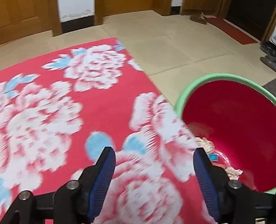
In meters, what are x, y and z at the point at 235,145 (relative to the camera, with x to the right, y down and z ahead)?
(0.261, 0.092, 0.415)

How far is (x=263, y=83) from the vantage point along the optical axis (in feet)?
3.961

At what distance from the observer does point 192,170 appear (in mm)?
182

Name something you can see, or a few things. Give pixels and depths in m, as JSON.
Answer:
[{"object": "red floral cloth", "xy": [30, 117], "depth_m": 0.217}]

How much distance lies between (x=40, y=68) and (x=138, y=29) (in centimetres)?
154.6

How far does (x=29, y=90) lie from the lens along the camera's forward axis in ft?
0.816

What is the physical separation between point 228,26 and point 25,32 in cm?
259.0

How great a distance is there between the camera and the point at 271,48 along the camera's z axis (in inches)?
62.28

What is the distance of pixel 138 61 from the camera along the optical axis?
4.121ft

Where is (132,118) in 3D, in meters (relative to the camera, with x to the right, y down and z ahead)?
(-0.007, 0.008, 0.227)

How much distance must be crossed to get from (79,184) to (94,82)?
8.21 inches

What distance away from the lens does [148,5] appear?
2.000m

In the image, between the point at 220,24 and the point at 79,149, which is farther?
the point at 220,24

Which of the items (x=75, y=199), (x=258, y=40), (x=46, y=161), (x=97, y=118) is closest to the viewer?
(x=75, y=199)

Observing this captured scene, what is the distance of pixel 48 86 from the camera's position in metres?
0.257

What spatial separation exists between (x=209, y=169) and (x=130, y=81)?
207 mm

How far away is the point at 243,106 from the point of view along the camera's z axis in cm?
33.6

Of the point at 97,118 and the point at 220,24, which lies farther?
the point at 220,24
